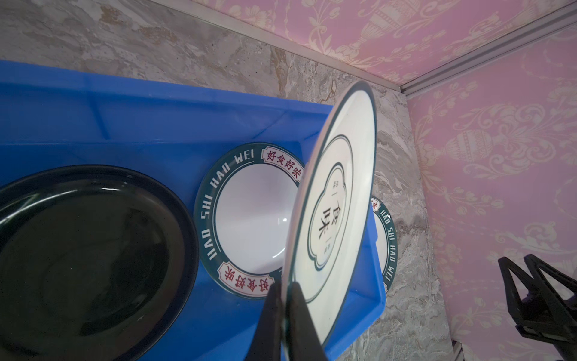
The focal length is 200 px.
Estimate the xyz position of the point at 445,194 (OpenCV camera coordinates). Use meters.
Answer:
(0.472, 0.048, 0.599)

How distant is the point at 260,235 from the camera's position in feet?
0.819

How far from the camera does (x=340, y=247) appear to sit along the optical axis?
17.1cm

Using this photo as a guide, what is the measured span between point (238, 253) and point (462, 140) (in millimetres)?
660

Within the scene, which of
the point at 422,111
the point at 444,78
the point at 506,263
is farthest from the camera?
the point at 422,111

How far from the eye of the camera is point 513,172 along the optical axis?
491mm

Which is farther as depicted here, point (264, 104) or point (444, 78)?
point (444, 78)

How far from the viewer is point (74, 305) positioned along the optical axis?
0.148 metres

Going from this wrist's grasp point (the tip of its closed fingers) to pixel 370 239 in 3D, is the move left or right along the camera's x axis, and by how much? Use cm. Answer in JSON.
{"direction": "right", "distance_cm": 10.7}

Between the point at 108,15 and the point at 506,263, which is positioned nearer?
the point at 108,15

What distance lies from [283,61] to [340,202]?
0.286m

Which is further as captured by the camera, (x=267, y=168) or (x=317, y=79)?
(x=317, y=79)

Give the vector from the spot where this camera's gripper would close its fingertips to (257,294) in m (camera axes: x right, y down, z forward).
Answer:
(-0.033, 0.073, 0.136)

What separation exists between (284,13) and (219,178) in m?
0.278

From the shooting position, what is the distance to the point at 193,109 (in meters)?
0.163

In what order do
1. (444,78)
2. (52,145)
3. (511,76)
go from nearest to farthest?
1. (52,145)
2. (511,76)
3. (444,78)

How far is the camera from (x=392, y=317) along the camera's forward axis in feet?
1.378

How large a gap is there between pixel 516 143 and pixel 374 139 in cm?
55.9

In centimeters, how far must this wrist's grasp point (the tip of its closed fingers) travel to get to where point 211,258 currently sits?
13.8

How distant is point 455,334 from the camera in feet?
1.977

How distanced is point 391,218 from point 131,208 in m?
0.452

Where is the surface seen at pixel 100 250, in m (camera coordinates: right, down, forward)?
(-0.148, 0.054, 0.161)

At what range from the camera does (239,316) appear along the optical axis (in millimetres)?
237

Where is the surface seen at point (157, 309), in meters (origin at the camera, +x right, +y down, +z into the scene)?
(-0.110, 0.105, 0.172)

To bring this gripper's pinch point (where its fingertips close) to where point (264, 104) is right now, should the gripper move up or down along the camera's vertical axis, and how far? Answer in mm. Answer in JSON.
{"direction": "up", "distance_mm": 114}

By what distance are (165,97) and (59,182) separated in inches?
3.89

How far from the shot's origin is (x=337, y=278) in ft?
0.563
